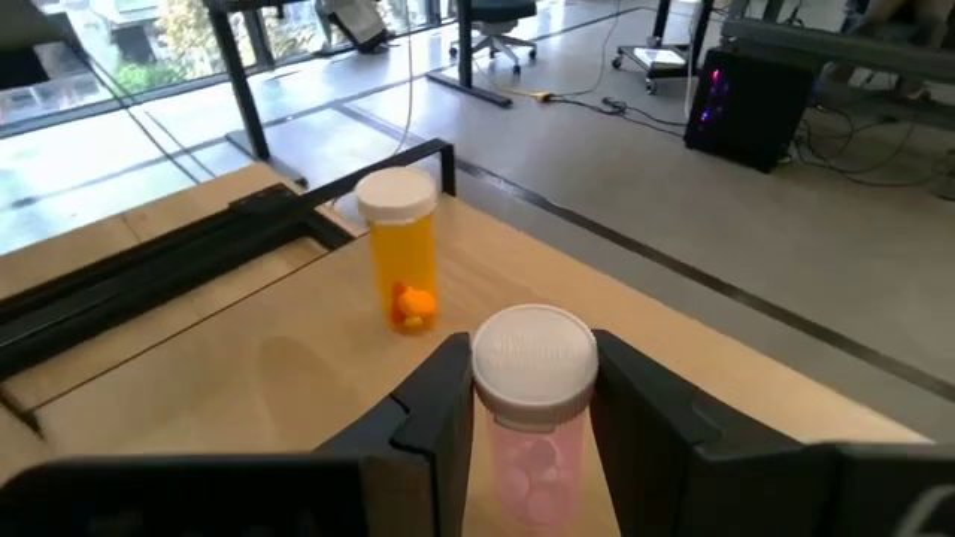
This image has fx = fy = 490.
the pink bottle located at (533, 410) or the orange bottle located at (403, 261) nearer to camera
The pink bottle

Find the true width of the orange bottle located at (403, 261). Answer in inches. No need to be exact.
1 inch

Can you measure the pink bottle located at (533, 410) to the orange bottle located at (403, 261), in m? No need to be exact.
0.10 meters

